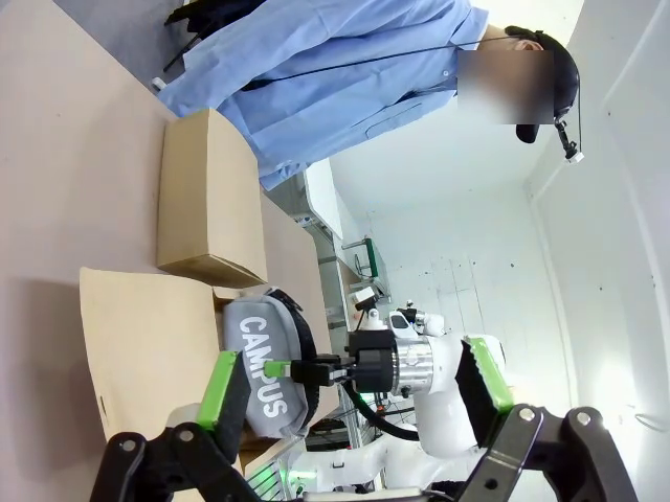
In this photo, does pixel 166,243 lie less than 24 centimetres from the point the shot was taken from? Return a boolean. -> False
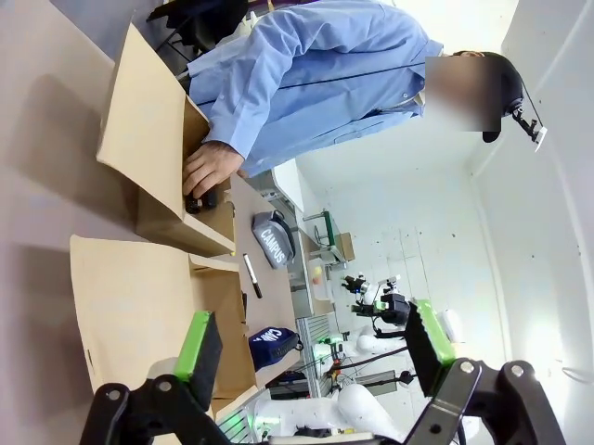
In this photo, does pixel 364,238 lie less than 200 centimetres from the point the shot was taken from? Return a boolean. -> False
